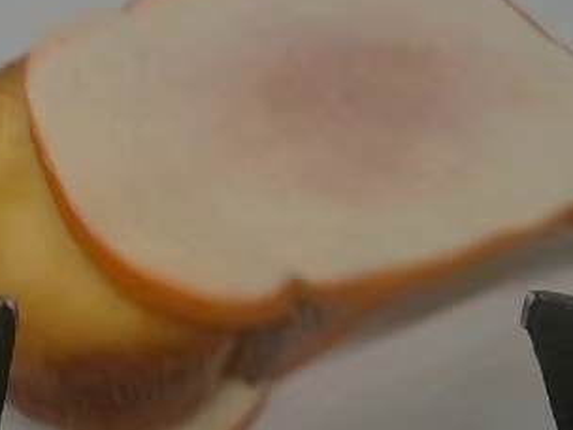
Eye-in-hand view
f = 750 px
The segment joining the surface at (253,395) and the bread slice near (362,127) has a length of 6.8 cm.
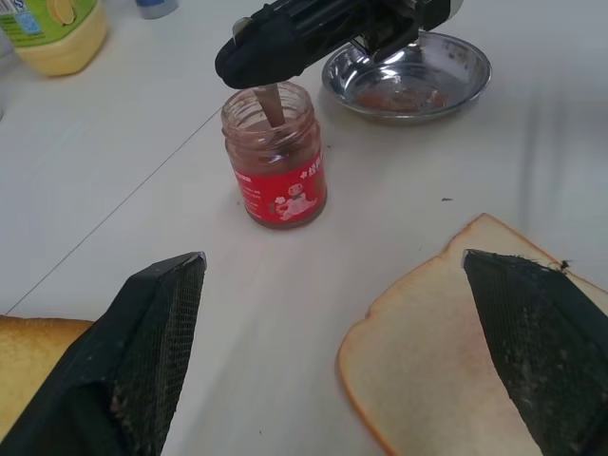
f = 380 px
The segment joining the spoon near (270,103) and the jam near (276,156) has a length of 3.1 cm.
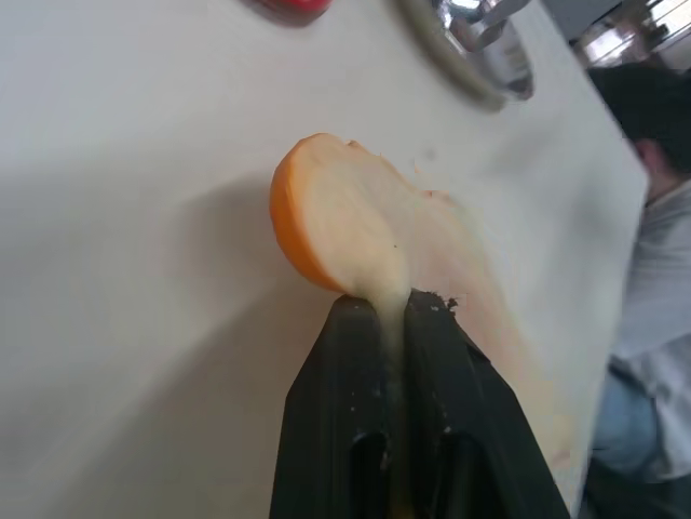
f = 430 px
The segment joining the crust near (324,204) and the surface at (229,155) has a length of 4.9 cm.
